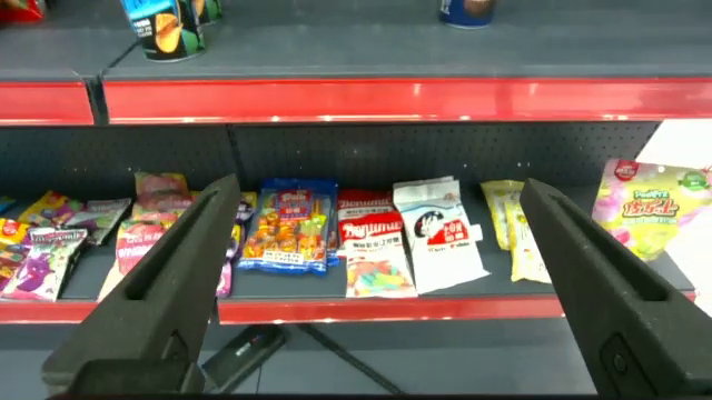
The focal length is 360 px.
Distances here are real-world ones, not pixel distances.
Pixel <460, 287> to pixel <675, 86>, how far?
About 41.8cm.

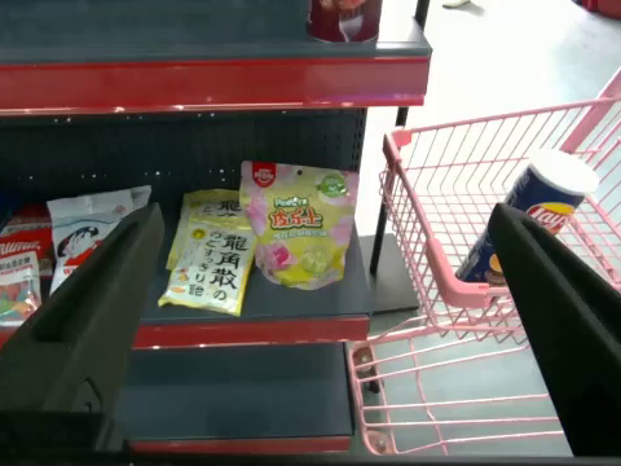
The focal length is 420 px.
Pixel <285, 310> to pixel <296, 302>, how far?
About 2.3cm.

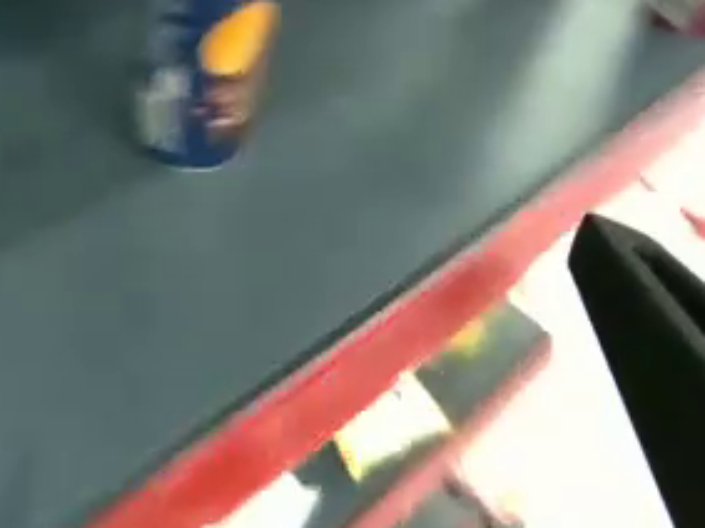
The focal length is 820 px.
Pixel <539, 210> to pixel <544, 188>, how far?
About 1.6cm.

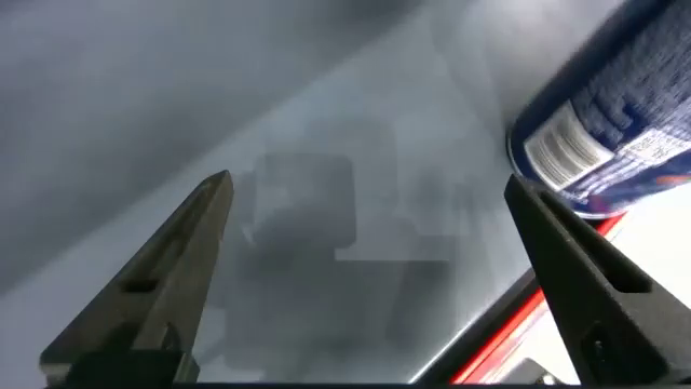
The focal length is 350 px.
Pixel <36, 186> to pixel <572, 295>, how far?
About 23.1cm.

